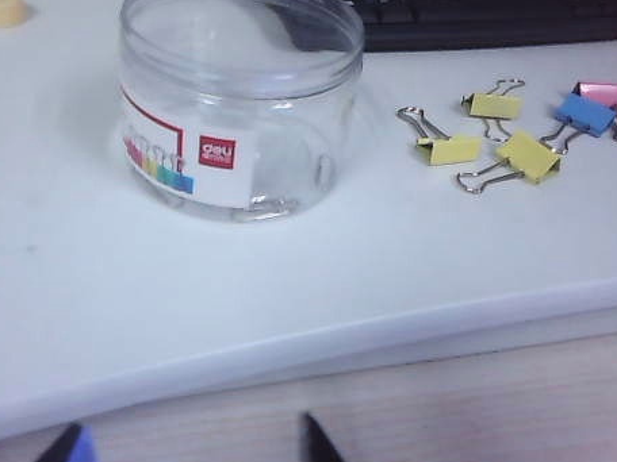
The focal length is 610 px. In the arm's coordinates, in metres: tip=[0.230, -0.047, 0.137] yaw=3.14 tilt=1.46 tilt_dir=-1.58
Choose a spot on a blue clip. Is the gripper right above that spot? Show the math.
Blue clip: pixel (578, 112)
Spot straight below the gripper: below the image
Gap right in the image ≈ 0.184 m
Gap up in the image ≈ 0.239 m
Image right, in the arm's axes = (cos(yaw), sin(yaw)) = (cos(3.14), sin(3.14)) = (-1.000, 0.002)
Image up, in the arm's axes = (-sin(yaw), cos(yaw)) = (-0.002, -1.000)
Move = gap right * image right + gap up * image up = 0.184 * (-1.000, 0.002) + 0.239 * (-0.002, -1.000) = (-0.184, -0.239) m
Target = tip + move = (0.230, -0.047) + (-0.184, -0.239) = (0.046, -0.286) m
Distance to move = sqrt((-0.184)^2 + (-0.239)^2) = 0.302 m
Lined up (within 0.02 m)? 0.302 >= 0.02, so no
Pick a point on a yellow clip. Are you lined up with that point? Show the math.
Yellow clip: pixel (443, 149)
Spot straight below the gripper: below the image
Gap right in the image ≈ 0.101 m
Gap up in the image ≈ 0.194 m
Image right, in the arm's axes = (cos(yaw), sin(yaw)) = (cos(3.14), sin(3.14)) = (-1.000, 0.002)
Image up, in the arm's axes = (-sin(yaw), cos(yaw)) = (-0.002, -1.000)
Move = gap right * image right + gap up * image up = 0.101 * (-1.000, 0.002) + 0.194 * (-0.002, -1.000) = (-0.101, -0.194) m
Target = tip + move = (0.230, -0.047) + (-0.101, -0.194) = (0.129, -0.241) m
Distance to move = sqrt((-0.101)^2 + (-0.194)^2) = 0.219 m
Lined up (within 0.02 m)? 0.219 >= 0.02, so no
